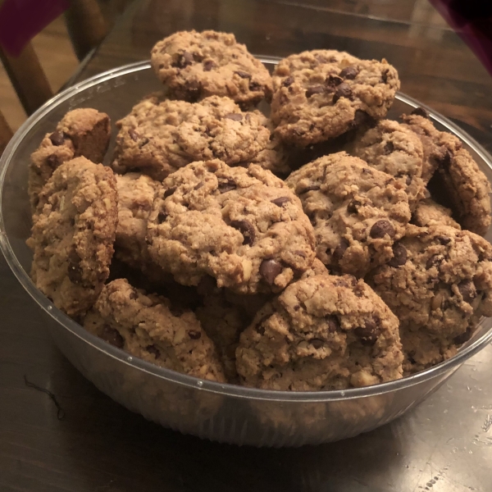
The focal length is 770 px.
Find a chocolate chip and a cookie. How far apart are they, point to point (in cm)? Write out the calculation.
Chocolate chip: pixel (75, 267), depth ≈ 31.5 cm
Cookie: pixel (230, 229), depth ≈ 32.7 cm
Gap in the image plane ≈ 6.6 cm
Depth gap = 32.7 - 31.5 = 1.2 cm
Straight-line distance = √(gap in the image plane² + depth gap²) = √(6.6² + 1.2²) = 6.7 cm
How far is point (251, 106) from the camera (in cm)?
42.3
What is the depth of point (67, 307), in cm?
31.9
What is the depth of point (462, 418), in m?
0.367
